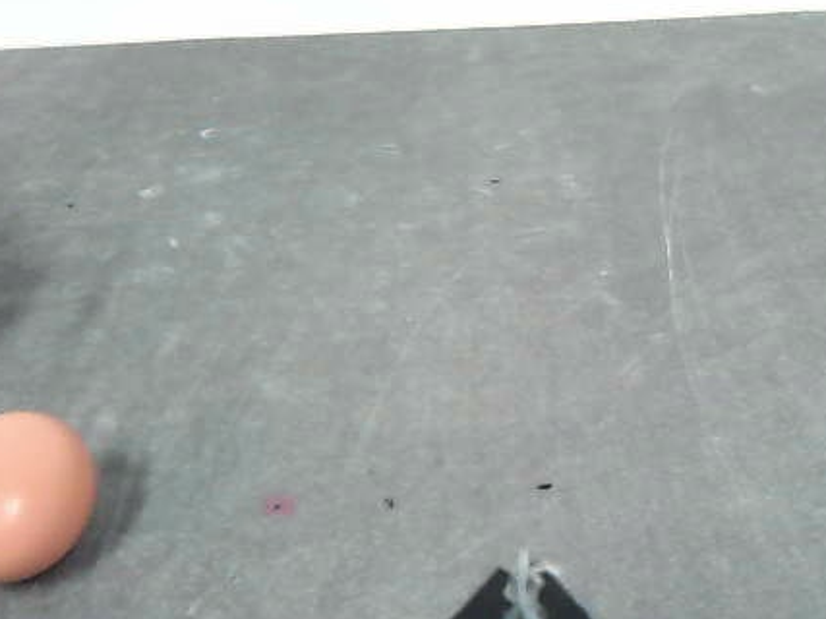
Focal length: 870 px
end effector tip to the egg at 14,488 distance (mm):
188
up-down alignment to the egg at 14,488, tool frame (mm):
down: 37
